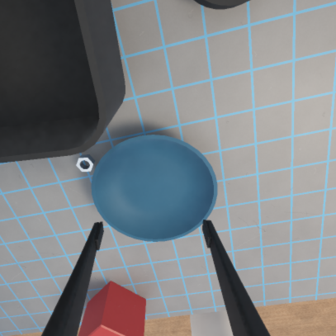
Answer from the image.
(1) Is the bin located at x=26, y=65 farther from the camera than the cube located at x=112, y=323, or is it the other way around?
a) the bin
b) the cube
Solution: b)
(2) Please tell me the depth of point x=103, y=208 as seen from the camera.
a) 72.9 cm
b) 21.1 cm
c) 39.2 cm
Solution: b)
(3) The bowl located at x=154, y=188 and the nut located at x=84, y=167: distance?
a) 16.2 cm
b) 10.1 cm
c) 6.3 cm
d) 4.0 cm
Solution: c)
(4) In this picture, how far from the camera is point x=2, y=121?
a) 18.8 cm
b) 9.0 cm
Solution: a)
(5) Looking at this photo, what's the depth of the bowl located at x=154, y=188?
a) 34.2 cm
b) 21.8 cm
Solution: b)
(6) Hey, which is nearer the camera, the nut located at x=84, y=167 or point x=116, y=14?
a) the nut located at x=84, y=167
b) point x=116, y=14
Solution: b)
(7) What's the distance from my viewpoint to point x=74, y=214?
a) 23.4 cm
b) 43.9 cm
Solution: a)
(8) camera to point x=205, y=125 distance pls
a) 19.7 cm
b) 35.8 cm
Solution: a)
